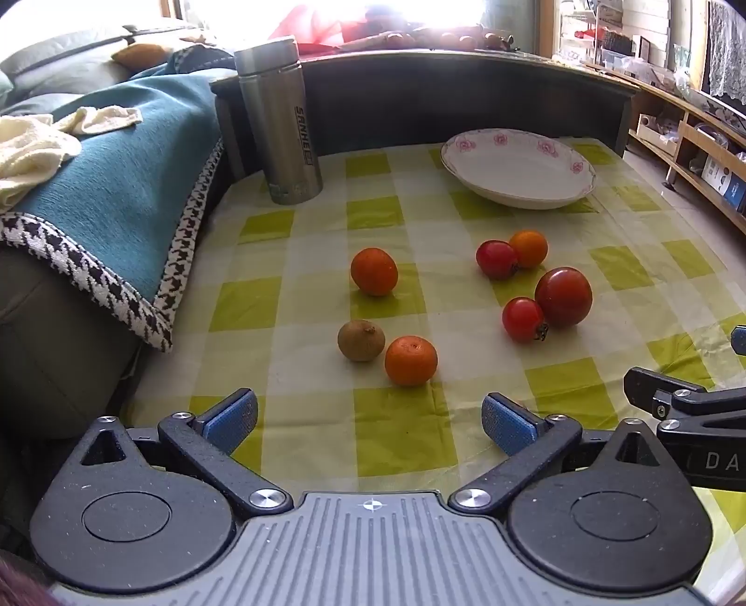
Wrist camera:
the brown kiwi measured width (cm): 3
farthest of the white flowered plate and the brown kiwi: white flowered plate
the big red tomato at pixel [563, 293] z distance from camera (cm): 21
